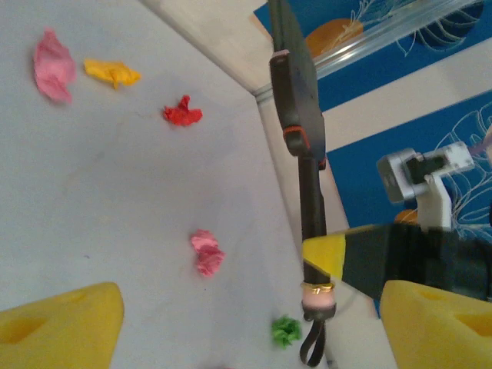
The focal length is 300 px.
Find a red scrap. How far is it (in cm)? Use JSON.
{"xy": [182, 114], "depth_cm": 46.7}
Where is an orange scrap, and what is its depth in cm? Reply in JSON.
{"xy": [111, 73], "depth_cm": 35.6}
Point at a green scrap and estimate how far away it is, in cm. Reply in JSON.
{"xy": [286, 330], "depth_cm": 50.7}
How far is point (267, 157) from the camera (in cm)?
77.6
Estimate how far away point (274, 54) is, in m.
0.218
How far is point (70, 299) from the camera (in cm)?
7.7
